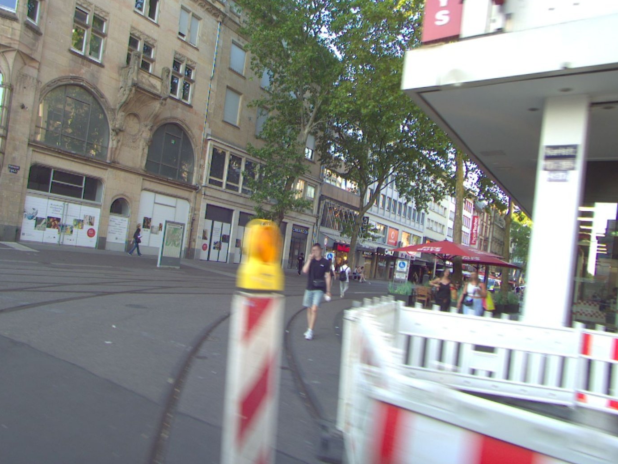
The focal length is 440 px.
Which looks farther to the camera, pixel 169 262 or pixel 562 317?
pixel 169 262

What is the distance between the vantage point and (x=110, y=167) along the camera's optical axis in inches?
997

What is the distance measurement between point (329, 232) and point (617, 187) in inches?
1499

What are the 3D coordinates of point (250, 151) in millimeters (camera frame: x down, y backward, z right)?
(-5357, -30620, -4127)

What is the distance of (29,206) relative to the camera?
2195cm

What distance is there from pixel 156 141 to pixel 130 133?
210 centimetres

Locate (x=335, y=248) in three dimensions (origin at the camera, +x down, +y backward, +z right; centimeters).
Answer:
(169, -4873, 280)

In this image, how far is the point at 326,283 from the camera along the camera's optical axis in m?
8.76

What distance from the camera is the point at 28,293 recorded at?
31.3 feet

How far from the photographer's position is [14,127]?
2072 centimetres

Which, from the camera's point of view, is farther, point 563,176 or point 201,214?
point 201,214

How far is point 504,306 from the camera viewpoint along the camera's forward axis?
22694 mm

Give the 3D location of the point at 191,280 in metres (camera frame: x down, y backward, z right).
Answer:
(2.15, -19.98, -5.46)

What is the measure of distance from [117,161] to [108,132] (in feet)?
5.64

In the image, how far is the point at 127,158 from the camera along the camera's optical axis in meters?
26.5

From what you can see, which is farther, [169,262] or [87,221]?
[87,221]

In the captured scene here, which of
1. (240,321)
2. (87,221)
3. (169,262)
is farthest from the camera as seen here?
(87,221)

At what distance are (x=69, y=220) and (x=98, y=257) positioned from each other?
2.93 meters

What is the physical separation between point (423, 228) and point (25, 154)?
60436mm

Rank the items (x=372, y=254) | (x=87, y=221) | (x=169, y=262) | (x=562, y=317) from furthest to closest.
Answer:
(x=372, y=254) > (x=87, y=221) > (x=169, y=262) > (x=562, y=317)

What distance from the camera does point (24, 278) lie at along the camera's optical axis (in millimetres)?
12219

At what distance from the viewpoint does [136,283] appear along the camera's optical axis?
15403mm

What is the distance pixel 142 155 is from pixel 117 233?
5.00m
